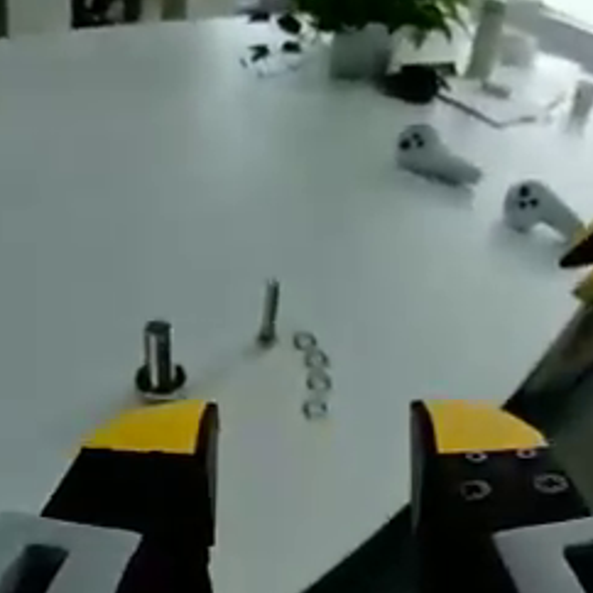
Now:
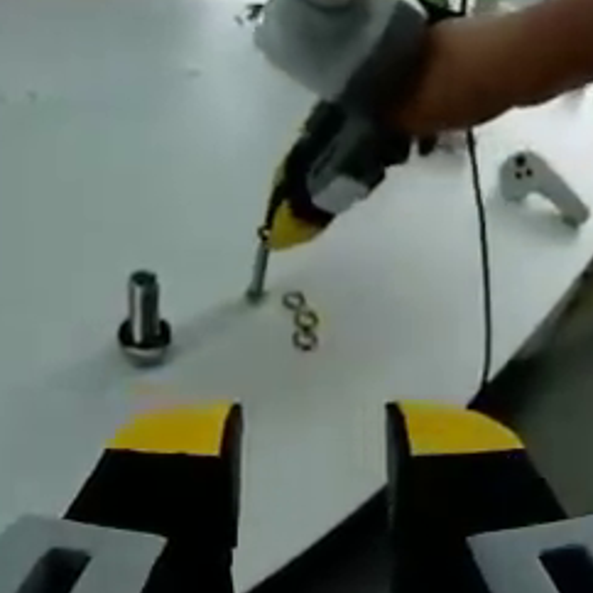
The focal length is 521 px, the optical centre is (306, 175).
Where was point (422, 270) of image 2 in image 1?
[430, 305]
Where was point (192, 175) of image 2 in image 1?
[202, 220]
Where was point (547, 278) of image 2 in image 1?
[555, 305]
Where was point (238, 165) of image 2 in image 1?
[247, 209]
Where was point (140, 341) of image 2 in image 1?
[157, 387]
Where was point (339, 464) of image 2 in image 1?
[351, 497]
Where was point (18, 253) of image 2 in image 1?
[35, 303]
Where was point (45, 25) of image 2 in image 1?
[52, 73]
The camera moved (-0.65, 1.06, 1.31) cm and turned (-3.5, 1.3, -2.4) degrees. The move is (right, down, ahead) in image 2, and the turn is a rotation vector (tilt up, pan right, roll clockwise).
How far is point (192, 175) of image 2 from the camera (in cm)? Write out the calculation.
In image 1: (202, 220)
Lens distortion: small
With the camera's turn undone = (202, 220) rotated by (3.5, -1.3, 2.4) degrees = (189, 184)
Disparity in y = 184 - 175 = 9 px, too small to triangulate
Depth by eye ≈ 52.4 cm
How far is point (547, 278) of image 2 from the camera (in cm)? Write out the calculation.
In image 1: (555, 305)
Lens distortion: too large to triangulate
Depth by eye ≈ 49.8 cm
